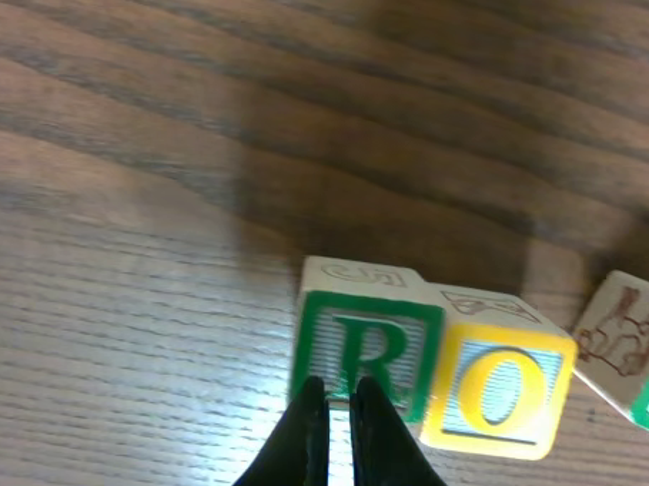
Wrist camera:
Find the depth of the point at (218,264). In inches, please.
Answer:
That's 4.8 in.
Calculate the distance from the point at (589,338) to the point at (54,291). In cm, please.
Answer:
Best guess: 14.2 cm.
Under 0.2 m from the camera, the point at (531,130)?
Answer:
yes
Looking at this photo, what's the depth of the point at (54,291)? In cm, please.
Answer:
It's 12.3 cm away.
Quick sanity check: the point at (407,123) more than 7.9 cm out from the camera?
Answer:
yes
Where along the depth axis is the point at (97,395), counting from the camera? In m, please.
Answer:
About 0.129 m from the camera.
